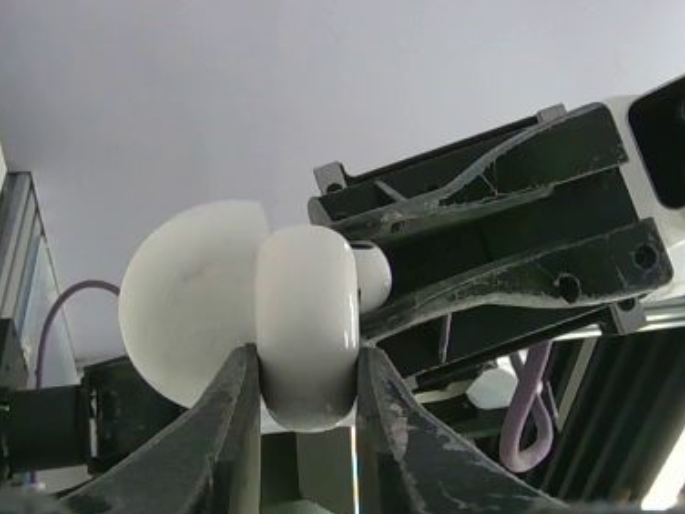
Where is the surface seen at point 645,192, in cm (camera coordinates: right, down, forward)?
(10.6, -2.3, 25.1)

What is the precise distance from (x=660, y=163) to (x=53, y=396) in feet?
1.464

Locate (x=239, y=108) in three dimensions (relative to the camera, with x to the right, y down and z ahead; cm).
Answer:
(-10.9, -15.7, 75.0)

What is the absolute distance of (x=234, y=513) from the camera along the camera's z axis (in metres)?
0.067

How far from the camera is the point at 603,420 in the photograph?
3090 mm

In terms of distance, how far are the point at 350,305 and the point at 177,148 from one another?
661mm

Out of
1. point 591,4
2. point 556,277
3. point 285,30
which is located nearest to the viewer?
point 556,277

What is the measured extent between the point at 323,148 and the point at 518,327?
0.595m

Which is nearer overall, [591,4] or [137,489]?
[137,489]

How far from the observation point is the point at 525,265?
203 mm

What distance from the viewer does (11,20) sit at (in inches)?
25.35

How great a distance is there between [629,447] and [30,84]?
9.433 feet

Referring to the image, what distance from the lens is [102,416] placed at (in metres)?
0.513

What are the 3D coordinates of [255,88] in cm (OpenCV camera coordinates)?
(-9.1, -17.6, 74.1)

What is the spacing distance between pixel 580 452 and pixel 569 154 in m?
3.373

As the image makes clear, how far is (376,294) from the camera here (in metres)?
0.157

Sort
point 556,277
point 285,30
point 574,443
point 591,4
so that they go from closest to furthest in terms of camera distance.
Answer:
point 556,277
point 285,30
point 591,4
point 574,443

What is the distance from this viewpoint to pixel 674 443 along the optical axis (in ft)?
8.684

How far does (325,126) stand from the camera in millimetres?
787

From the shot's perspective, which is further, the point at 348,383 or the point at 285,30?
the point at 285,30

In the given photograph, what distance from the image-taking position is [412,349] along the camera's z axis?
0.731ft

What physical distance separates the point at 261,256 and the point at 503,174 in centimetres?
9.8

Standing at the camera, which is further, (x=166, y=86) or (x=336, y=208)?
(x=166, y=86)
